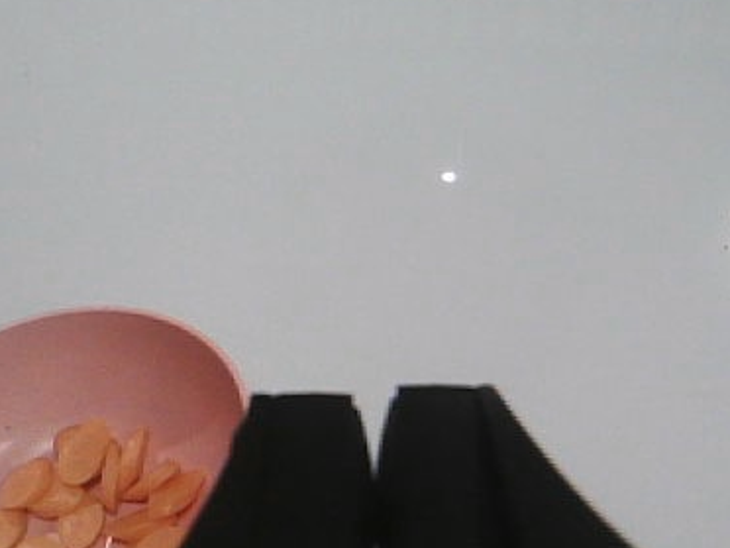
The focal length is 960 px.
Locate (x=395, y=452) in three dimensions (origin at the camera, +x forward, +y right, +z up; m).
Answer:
(0.106, 0.003, -0.019)

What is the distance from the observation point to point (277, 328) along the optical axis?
458mm

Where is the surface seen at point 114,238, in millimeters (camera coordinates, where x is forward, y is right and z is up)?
(509, -132, 19)

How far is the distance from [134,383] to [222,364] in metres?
0.05

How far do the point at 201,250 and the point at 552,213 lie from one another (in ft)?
0.62

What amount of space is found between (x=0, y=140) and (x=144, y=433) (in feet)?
0.88

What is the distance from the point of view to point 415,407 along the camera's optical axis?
0.379 feet

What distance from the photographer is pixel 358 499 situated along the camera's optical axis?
9.6 cm

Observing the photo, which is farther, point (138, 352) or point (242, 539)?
point (138, 352)

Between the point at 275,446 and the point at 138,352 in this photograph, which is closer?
the point at 275,446

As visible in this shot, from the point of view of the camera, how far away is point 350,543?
3.48 inches

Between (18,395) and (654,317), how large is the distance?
0.28m

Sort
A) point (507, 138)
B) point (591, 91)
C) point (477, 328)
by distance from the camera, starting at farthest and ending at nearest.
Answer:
point (591, 91), point (507, 138), point (477, 328)

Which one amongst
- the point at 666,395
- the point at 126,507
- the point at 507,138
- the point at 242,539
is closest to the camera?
the point at 242,539

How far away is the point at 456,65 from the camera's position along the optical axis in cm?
63.5

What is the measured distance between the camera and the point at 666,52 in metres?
0.64

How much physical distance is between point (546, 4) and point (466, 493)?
0.65 metres

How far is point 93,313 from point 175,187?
16.5 centimetres

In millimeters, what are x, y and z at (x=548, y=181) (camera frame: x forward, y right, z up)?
(539, 103, 52)

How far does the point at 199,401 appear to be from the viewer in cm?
39.3

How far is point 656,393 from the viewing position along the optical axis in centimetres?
42.6

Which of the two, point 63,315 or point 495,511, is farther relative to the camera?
point 63,315

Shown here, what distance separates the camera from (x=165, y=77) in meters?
0.63
